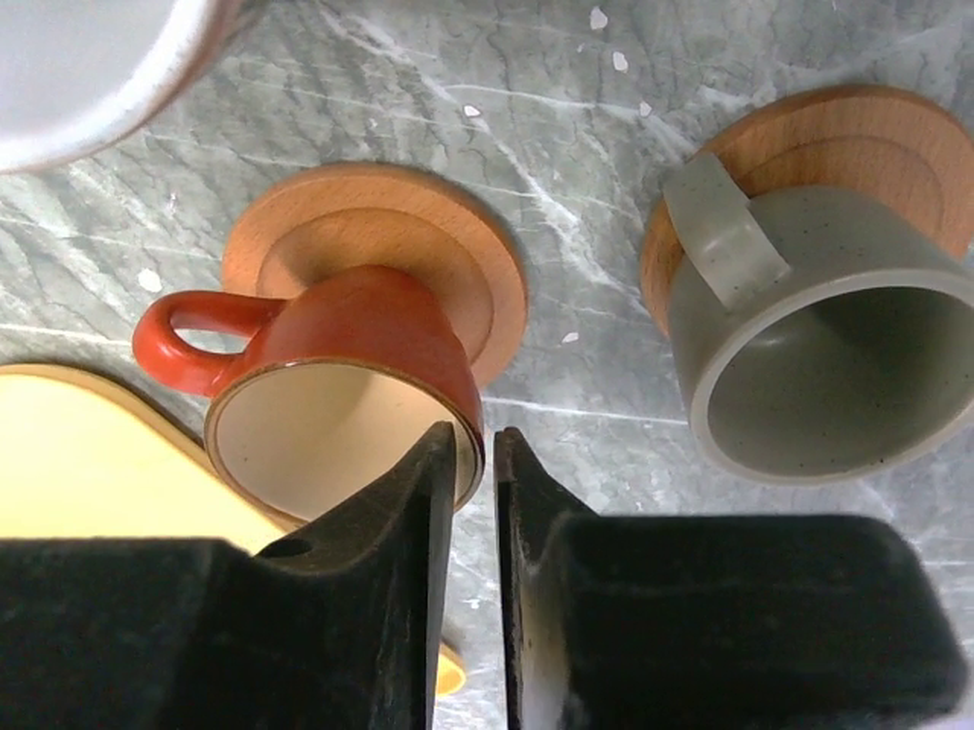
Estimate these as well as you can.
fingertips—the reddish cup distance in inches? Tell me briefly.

About 1.6 inches.

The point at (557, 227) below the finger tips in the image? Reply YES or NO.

NO.

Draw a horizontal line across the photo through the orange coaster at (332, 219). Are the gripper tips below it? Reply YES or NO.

YES.

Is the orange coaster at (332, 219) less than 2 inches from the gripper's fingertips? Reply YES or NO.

NO

